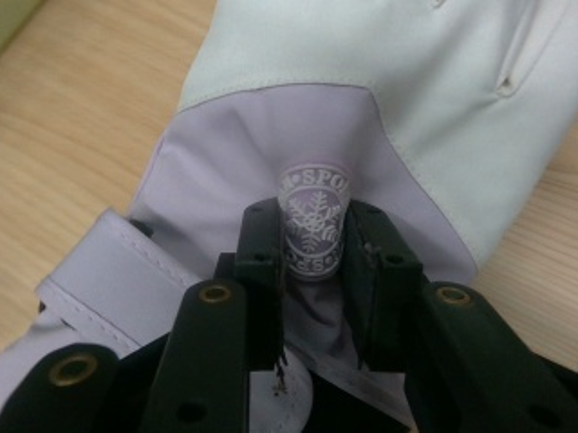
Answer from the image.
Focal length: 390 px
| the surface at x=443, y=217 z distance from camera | 0.108 metres |
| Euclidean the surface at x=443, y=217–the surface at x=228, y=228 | 0.061 metres |
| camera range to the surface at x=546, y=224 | 0.152 metres |
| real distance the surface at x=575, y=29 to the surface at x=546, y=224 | 0.078 metres |
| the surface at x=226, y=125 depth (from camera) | 0.103 metres |
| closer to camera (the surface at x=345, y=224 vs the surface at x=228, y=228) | the surface at x=345, y=224 |
